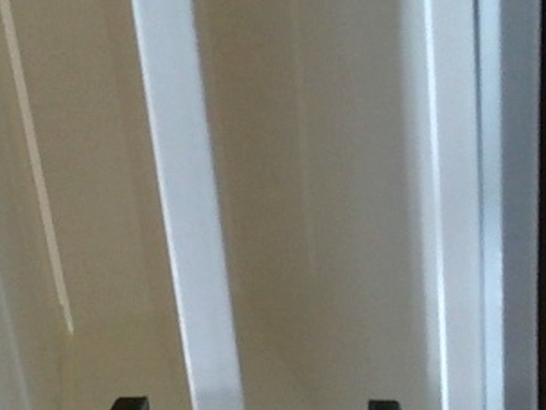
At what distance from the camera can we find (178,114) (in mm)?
149

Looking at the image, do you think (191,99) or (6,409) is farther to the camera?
(6,409)

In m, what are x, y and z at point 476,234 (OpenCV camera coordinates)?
(0.052, 0.008, 0.177)

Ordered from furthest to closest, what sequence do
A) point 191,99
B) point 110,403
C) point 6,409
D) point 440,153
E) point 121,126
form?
point 121,126, point 110,403, point 6,409, point 440,153, point 191,99

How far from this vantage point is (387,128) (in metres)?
0.20

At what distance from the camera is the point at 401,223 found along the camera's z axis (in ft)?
0.67

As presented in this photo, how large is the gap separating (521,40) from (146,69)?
8.8 centimetres

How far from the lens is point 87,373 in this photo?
0.41 meters

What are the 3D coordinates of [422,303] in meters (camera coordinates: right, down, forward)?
(0.043, 0.028, 0.196)

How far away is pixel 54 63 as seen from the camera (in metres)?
0.42

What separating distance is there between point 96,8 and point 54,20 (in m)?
0.03

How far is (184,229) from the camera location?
15.6 centimetres

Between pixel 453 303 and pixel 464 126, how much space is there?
47mm

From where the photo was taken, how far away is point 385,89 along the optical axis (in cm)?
19.9

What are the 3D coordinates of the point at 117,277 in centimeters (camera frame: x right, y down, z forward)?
(-10.4, 4.9, 47.2)

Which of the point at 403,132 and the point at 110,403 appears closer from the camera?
the point at 403,132

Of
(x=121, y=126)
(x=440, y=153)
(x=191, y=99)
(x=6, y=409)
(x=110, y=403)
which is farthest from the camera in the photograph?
(x=121, y=126)

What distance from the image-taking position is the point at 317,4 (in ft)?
0.80

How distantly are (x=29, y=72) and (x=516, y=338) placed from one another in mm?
334

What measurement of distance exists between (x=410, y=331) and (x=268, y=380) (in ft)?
0.68

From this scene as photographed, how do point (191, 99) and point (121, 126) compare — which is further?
point (121, 126)

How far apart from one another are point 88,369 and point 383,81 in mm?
288

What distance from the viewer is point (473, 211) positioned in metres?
0.17
